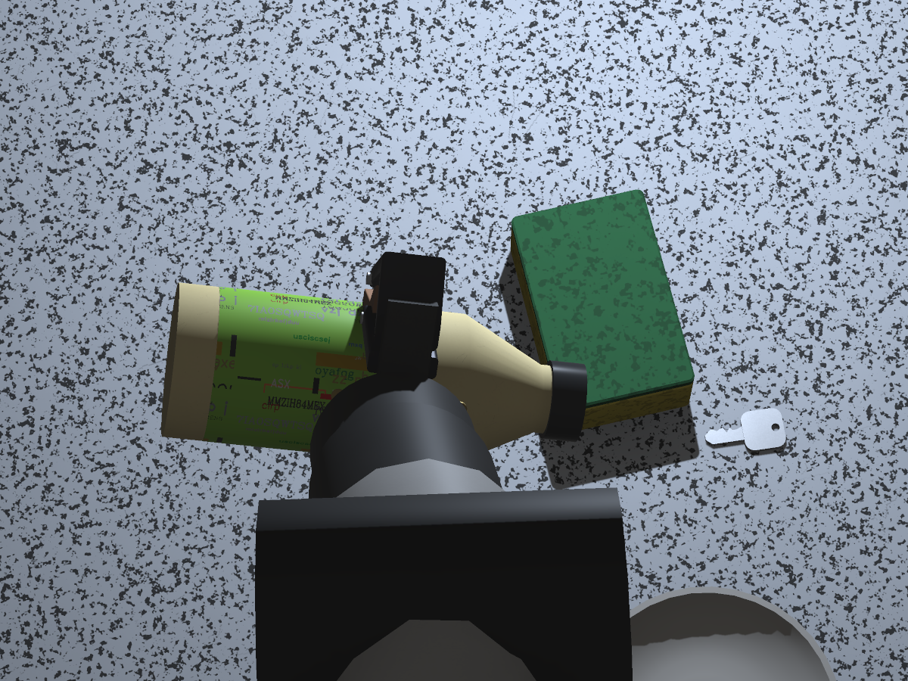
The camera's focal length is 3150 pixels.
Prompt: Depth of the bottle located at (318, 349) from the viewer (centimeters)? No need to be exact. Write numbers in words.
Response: one hundred sixteen centimetres

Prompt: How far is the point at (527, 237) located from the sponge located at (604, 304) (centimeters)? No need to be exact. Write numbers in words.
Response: five centimetres

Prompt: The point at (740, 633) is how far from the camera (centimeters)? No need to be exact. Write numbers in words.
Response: one hundred fifty centimetres

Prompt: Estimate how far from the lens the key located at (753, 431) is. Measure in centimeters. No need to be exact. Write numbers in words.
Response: one hundred fifty-four centimetres

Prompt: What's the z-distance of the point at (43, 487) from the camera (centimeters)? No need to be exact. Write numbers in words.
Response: one hundred fifty-three centimetres

